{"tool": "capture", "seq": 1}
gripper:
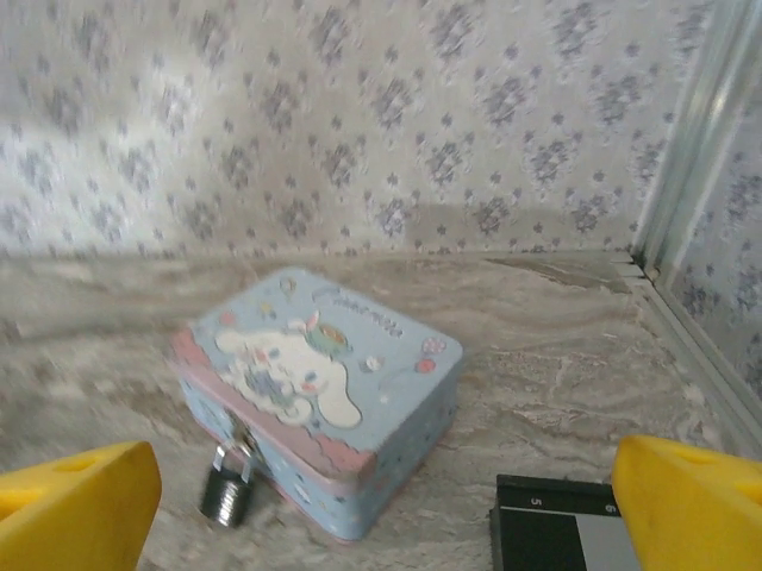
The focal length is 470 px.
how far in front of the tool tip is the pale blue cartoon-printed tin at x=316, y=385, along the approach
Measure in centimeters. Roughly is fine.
Approx. 16 cm.

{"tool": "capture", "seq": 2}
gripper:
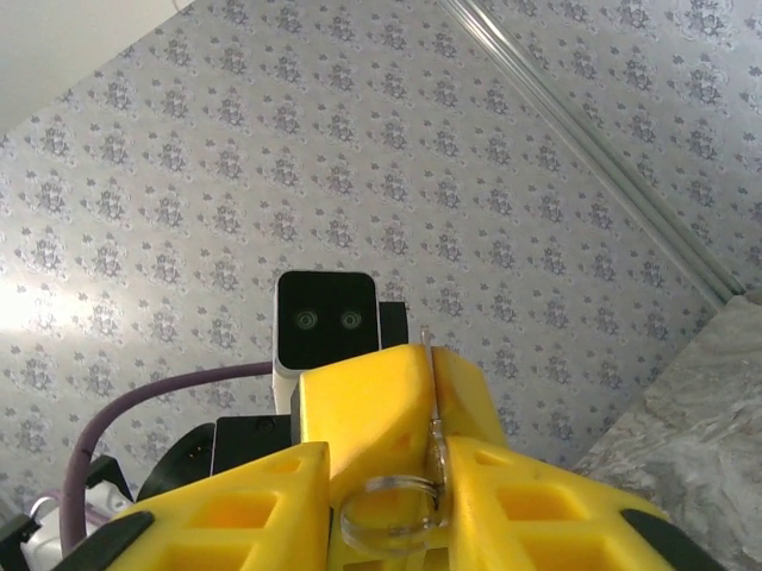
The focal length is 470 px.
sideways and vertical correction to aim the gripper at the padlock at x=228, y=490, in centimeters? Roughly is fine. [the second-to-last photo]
10 cm left and 16 cm down should do it.

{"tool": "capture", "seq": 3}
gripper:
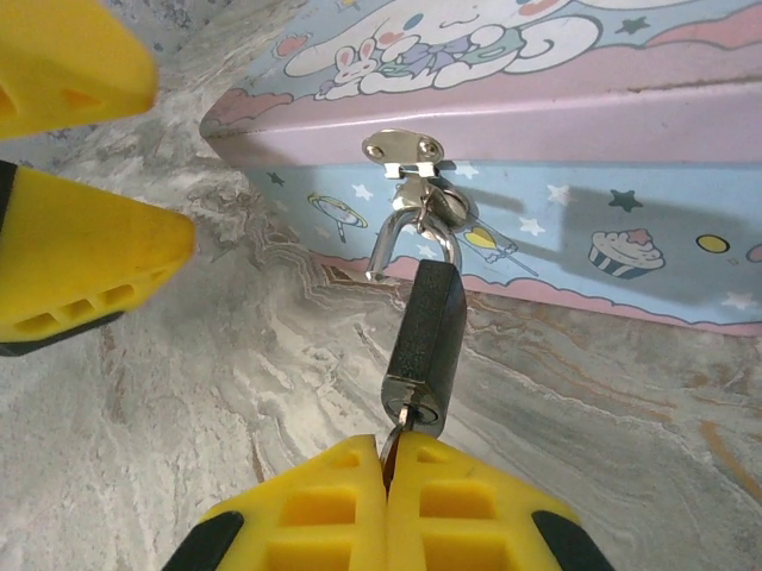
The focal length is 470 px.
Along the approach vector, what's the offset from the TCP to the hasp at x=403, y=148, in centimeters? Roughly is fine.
5 cm ahead.

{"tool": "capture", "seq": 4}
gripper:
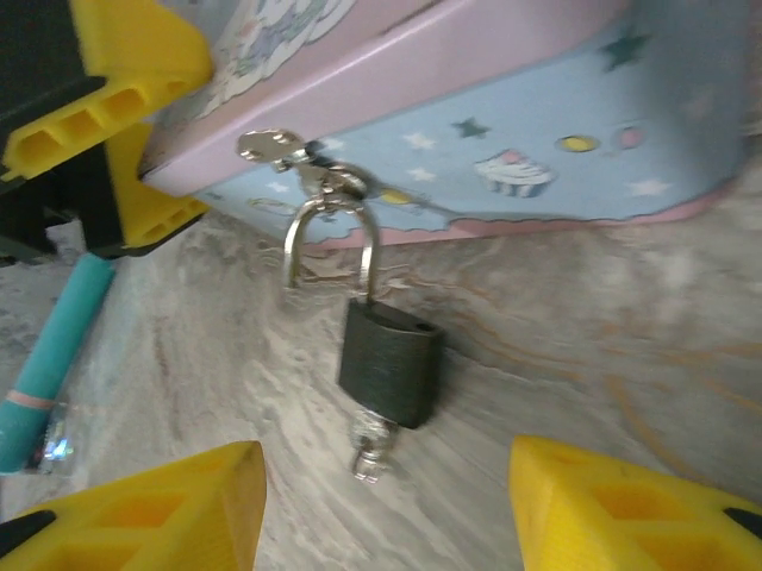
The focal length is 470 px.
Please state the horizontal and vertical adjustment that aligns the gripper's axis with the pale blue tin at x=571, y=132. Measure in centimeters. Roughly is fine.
3 cm right and 6 cm up, roughly.

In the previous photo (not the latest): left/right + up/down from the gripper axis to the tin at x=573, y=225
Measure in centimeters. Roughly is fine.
The offset is 4 cm right and 4 cm up.

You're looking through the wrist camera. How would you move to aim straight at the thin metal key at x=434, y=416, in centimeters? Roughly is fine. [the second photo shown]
About 1 cm right and 1 cm up.

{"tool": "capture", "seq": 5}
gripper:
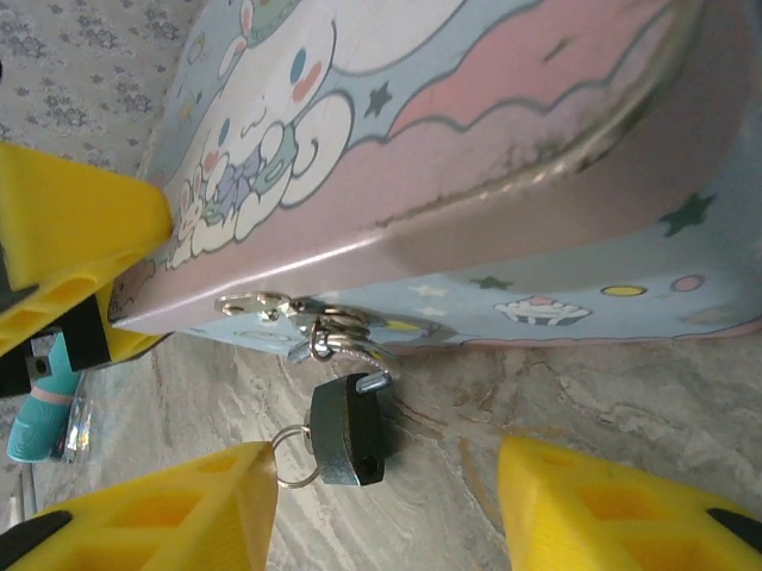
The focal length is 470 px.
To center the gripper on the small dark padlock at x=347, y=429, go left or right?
Pretty sure it's left.

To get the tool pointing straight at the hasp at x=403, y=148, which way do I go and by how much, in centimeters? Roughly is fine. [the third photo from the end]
Needs 0 cm right and 5 cm up to point at the hasp at x=403, y=148.

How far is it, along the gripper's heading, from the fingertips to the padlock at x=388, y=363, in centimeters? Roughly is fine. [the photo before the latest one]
Roughly 3 cm.

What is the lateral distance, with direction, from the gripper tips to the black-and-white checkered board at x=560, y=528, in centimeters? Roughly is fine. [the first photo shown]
Maybe 9 cm right.

